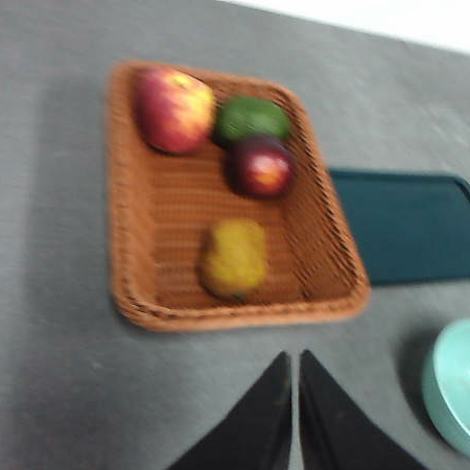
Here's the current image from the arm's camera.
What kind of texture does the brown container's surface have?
It has a woven texture.
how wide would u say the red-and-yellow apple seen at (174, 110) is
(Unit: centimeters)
7.2 centimeters
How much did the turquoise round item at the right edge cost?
Can't tell from the photo.
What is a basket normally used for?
It is used for holding or carrying things.
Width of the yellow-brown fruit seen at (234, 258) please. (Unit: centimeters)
5.1 centimeters
